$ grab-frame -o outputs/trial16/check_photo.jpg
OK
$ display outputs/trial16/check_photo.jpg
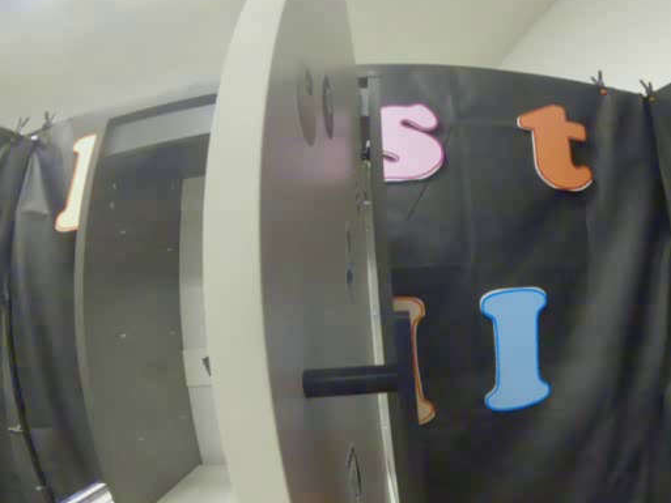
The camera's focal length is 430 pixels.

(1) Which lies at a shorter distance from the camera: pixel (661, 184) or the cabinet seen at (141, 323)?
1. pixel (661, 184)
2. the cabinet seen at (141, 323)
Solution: 2.
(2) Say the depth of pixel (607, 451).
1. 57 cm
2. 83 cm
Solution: 2.
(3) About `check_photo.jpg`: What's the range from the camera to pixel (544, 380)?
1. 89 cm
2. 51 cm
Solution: 1.
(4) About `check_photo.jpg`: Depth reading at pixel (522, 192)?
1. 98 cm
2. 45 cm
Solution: 1.
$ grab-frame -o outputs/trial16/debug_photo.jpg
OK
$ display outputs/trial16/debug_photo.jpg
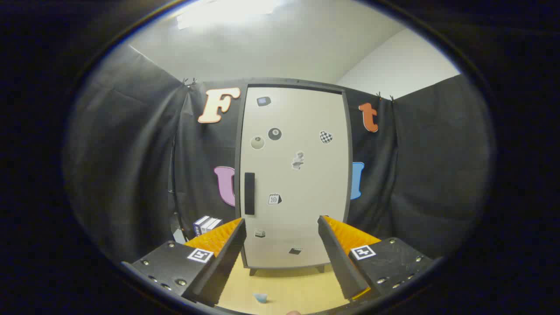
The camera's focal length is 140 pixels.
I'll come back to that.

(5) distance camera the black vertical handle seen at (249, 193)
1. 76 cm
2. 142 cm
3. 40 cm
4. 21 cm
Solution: 3.
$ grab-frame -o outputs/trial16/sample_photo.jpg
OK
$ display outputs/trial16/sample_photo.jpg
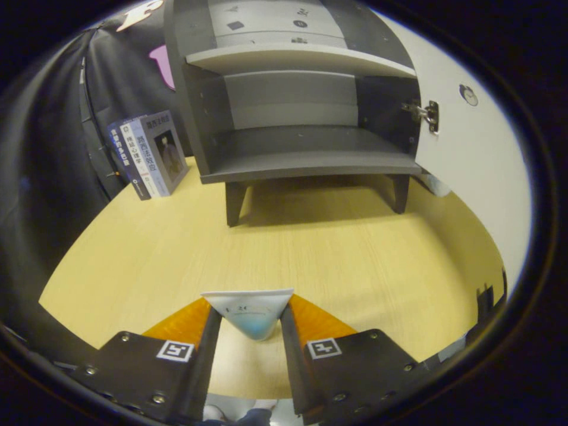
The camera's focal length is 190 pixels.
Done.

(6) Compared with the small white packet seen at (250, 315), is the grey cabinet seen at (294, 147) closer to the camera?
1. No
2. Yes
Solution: 1.
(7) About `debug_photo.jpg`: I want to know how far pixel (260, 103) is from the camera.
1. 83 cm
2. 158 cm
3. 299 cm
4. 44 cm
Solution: 4.
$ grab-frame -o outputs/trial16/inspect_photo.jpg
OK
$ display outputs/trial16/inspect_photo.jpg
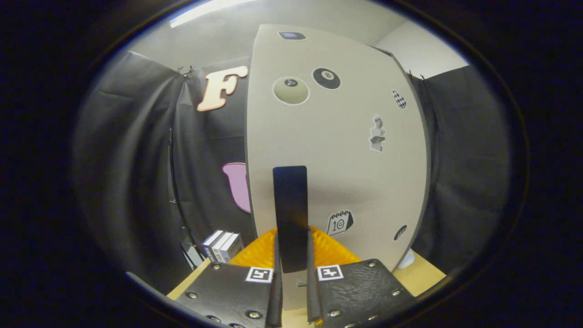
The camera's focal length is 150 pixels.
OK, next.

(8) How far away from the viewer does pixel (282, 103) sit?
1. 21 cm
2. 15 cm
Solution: 2.
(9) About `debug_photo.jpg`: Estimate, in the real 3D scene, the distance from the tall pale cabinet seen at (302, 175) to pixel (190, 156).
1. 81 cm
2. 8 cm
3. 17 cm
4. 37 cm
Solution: 1.
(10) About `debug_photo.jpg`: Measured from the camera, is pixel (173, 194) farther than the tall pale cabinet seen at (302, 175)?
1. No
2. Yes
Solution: 2.
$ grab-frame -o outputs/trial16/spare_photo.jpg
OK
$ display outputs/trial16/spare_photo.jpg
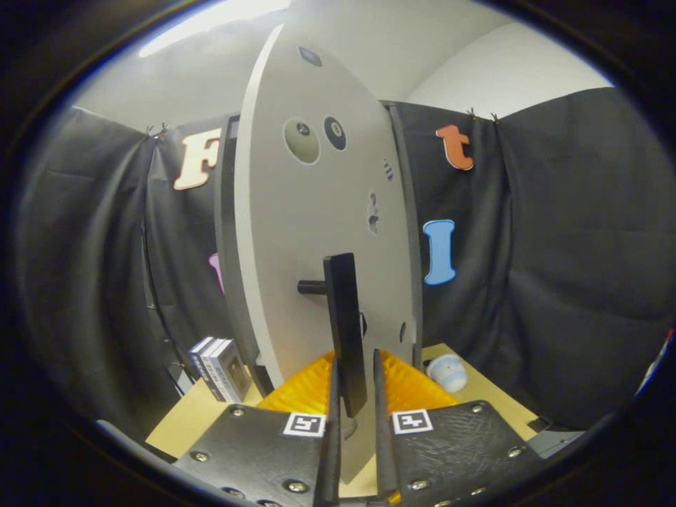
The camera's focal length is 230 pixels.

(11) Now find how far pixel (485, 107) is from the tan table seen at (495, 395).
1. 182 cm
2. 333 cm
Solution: 1.
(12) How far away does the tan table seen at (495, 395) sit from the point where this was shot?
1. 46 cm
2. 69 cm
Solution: 1.
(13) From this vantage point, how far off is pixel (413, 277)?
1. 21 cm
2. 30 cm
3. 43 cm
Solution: 3.
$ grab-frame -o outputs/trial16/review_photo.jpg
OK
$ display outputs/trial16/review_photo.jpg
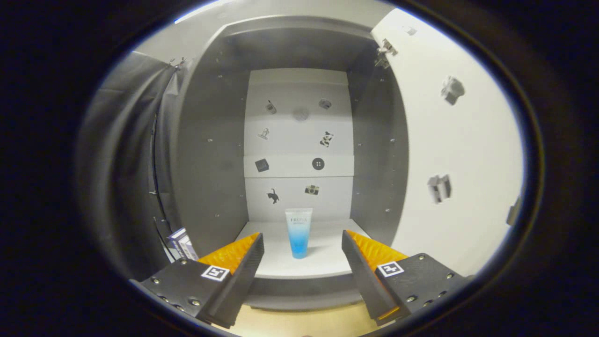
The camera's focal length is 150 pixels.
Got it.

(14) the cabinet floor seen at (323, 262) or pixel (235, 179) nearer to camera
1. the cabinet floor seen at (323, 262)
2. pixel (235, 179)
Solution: 1.
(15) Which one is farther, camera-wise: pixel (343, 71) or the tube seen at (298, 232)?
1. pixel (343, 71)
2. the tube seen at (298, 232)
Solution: 1.
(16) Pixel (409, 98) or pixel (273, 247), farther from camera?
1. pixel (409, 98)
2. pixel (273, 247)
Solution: 2.
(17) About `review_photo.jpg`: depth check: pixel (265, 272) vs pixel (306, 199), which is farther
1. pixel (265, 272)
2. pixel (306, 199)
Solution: 2.
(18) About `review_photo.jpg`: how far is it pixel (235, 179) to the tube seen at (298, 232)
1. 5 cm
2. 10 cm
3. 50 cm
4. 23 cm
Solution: 4.
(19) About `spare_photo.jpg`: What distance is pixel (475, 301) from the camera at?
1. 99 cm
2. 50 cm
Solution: 1.
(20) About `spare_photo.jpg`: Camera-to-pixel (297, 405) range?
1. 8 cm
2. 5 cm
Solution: 1.
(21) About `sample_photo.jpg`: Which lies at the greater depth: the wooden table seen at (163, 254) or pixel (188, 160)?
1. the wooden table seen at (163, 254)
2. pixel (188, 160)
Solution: 2.
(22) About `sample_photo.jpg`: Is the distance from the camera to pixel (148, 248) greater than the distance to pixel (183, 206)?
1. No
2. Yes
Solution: 1.
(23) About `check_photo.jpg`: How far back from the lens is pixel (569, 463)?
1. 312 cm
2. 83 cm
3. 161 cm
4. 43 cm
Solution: 2.
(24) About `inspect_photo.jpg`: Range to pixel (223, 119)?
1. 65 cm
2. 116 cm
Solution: 1.
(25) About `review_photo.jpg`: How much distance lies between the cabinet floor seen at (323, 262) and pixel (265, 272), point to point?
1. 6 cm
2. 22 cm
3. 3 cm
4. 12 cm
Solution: 4.
